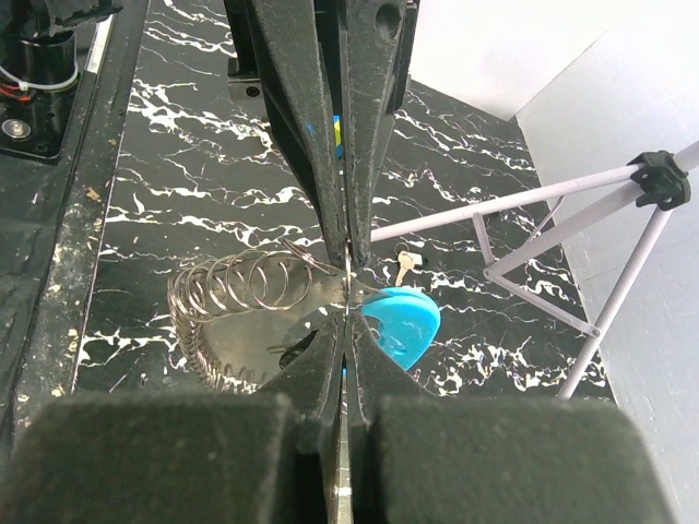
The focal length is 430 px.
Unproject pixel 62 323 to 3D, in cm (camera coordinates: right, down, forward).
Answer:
(-23.3, 4.7, 34.4)

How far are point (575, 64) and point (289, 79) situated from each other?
0.87 metres

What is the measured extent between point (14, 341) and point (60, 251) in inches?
3.36

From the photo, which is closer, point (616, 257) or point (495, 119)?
point (616, 257)

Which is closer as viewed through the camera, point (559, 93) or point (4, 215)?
point (4, 215)

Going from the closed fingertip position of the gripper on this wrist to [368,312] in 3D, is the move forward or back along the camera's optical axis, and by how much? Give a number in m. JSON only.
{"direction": "forward", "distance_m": 0.028}

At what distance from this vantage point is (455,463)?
0.098 feet

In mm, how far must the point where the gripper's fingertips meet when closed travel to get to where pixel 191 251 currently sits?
305

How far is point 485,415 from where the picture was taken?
0.106 feet

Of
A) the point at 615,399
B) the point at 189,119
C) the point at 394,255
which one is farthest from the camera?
the point at 615,399

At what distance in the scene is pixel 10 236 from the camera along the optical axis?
34.3cm

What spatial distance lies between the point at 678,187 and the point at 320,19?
0.39m

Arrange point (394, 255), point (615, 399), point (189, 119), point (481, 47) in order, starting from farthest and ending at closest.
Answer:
1. point (481, 47)
2. point (615, 399)
3. point (394, 255)
4. point (189, 119)

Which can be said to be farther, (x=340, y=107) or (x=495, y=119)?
(x=495, y=119)

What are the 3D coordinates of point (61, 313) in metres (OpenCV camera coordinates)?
(-0.236, 0.039, 0.347)

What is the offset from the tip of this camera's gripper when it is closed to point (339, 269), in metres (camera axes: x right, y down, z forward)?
(-0.002, -0.019, 0.006)

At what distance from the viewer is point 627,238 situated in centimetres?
67.7

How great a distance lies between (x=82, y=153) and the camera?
414 mm

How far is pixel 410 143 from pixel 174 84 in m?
0.35

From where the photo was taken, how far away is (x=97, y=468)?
3.0cm

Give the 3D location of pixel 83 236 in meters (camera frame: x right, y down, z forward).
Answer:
(-0.240, -0.027, 0.383)

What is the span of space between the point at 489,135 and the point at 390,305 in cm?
72.8

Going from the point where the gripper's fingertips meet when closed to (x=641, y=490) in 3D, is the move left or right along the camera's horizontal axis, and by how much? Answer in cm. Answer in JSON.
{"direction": "right", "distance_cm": 2.1}

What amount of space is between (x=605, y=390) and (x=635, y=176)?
39.4cm

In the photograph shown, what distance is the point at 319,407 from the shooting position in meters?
0.07

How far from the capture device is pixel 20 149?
37.3 centimetres

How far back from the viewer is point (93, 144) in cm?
42.4
